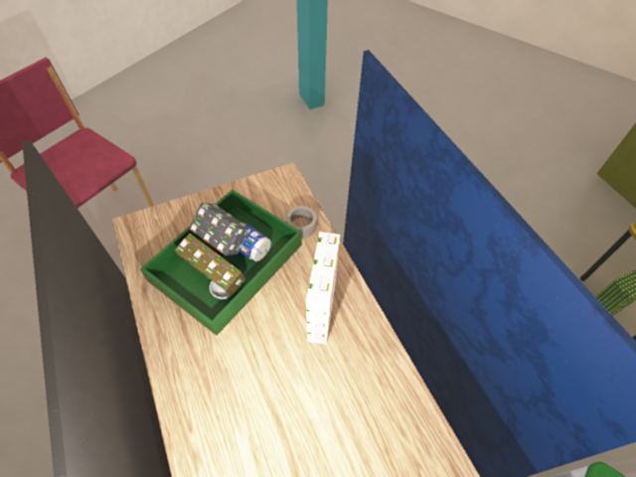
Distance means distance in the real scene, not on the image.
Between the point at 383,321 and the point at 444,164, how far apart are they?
0.487 m

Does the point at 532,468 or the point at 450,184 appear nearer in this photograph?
the point at 450,184

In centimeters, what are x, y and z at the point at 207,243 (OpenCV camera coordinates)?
(-35.1, 1.7, 137.5)

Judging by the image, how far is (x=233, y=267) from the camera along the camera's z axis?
1254 millimetres

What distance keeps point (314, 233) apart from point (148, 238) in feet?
1.822

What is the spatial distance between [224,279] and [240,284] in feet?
0.237

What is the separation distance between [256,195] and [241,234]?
295 millimetres

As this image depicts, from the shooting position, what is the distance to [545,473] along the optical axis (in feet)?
5.770

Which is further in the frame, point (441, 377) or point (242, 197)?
point (441, 377)

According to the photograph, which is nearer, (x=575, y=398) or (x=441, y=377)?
(x=575, y=398)

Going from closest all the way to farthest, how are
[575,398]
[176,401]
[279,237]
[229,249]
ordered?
[575,398]
[176,401]
[229,249]
[279,237]

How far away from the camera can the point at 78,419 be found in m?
0.836

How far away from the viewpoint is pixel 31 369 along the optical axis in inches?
77.76

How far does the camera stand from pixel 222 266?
1257 mm

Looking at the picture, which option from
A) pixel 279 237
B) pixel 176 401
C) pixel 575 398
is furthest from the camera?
pixel 279 237

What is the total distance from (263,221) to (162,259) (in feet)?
1.143

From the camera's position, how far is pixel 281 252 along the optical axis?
1.336 metres

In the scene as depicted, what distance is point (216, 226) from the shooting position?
4.289 ft

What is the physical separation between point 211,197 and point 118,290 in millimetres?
479

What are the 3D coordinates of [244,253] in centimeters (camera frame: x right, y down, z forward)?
(-22.9, 4.8, 136.3)

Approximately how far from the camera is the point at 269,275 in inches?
53.16

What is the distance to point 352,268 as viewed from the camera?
4.570 ft

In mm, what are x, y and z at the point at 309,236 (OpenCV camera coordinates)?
(-28, -8, 1461)
